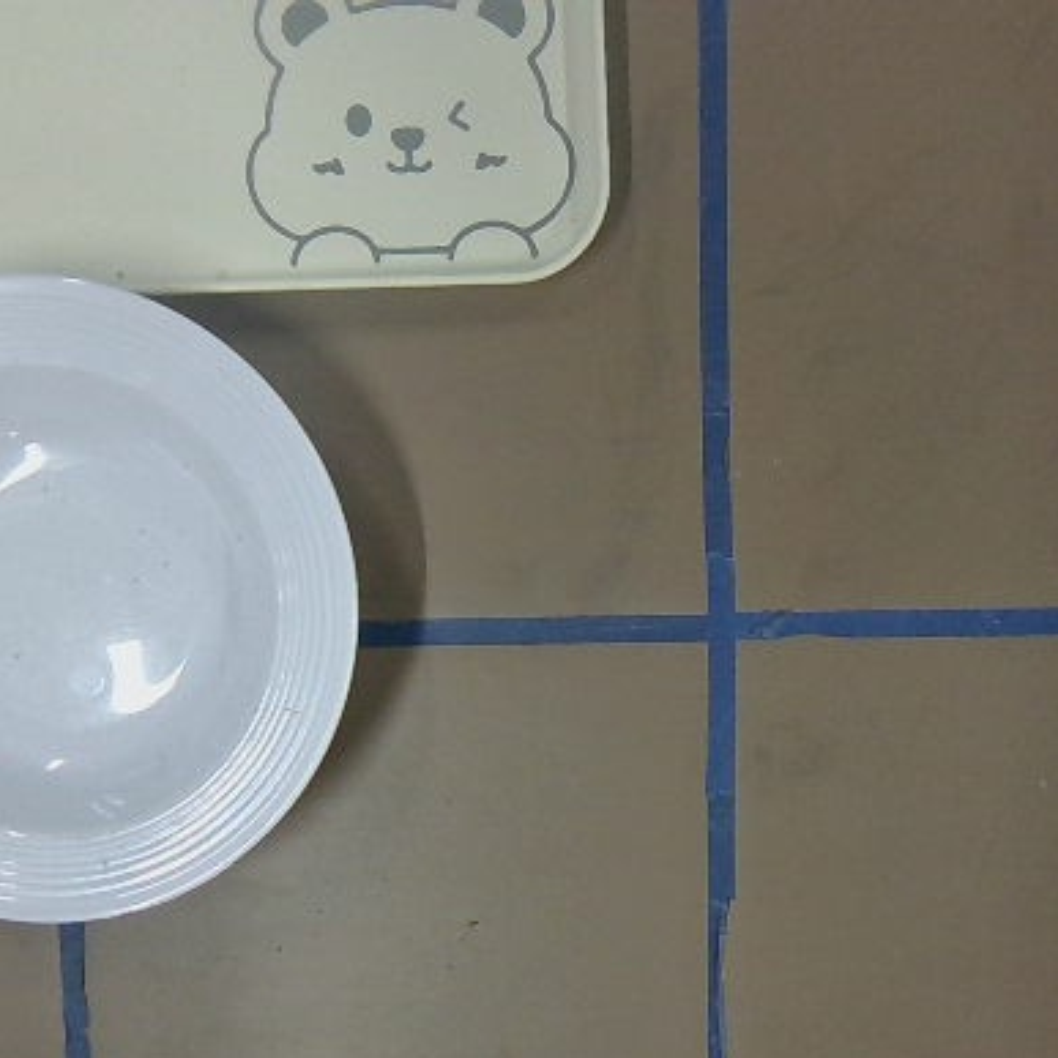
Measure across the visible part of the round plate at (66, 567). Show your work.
Real size ≈ 22.1 cm
Edges: (68, 280), (68, 919)
Apparent size = 919 - 280 = 639 px
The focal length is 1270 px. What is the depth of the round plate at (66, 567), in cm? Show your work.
Distance = focal length · real size / apparent size = 1270 · 22.1 / 639 = 43.9 cm
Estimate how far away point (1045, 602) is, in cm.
46.4
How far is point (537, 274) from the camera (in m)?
0.448
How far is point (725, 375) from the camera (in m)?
0.458
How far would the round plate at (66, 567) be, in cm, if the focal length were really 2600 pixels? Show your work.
Distance = focal length · real size / apparent size = 2600 · 22.1 / 639 = 89.9 cm
